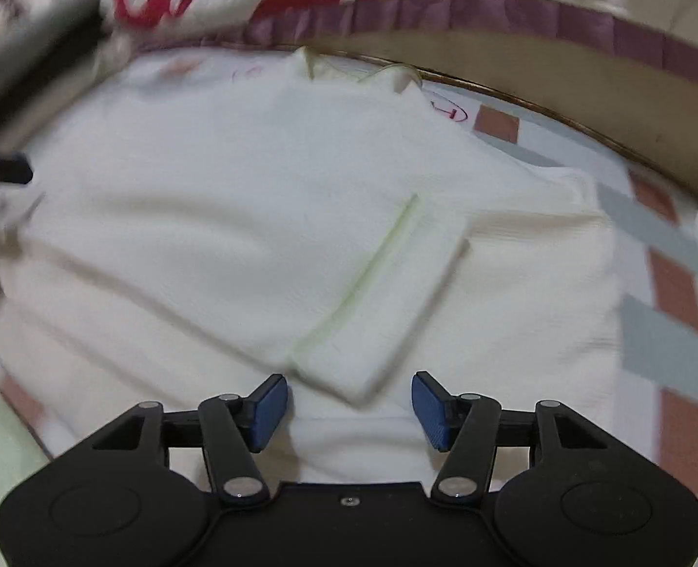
Q1. The checked sheet at (657, 334) — depth?
A1. roughly 0.186 m

Q2. What's the depth of the white garment at (185, 191) in this frame?
A2. roughly 0.211 m

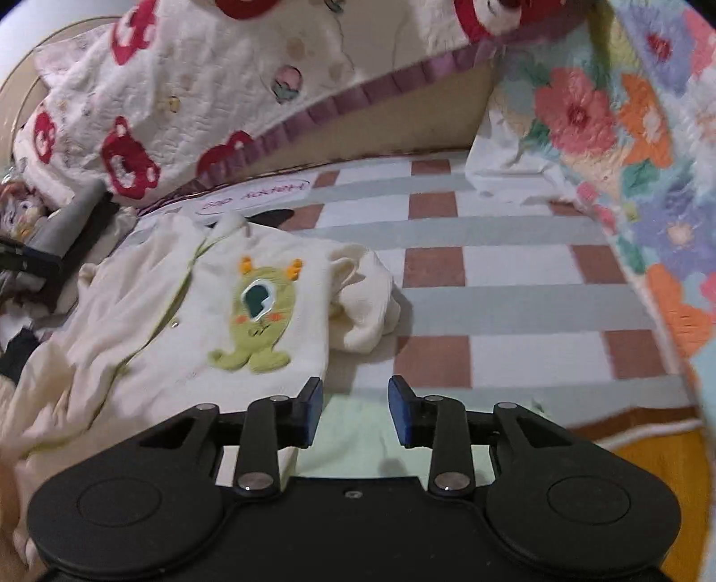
Q3. The spot at pixel (246, 31) — depth?
A3. roughly 0.449 m

Q4. What's the depth of the pale green quilt at (358, 443) in this frame?
A4. roughly 0.252 m

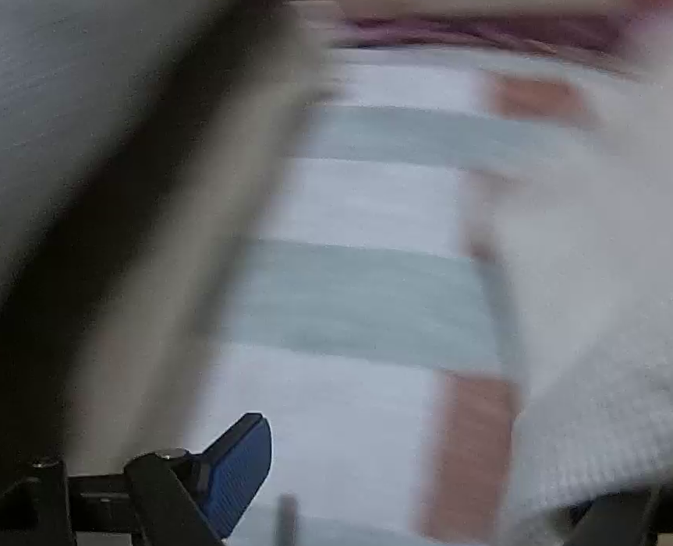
Q5. The striped rug at (352, 292) — depth?
A5. roughly 0.259 m

Q6. What's the depth of the spot at pixel (454, 230) in this frame?
A6. roughly 0.281 m

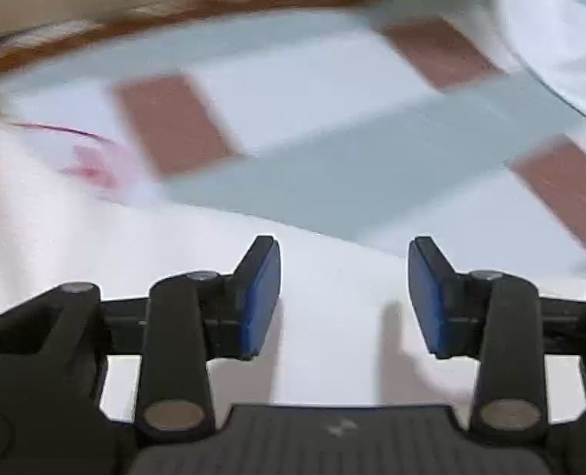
Q7. The spot at pixel (120, 235) — depth?
A7. roughly 0.234 m

Q8. What's the depth of the checked sheet at (333, 119) in this frame?
A8. roughly 0.302 m

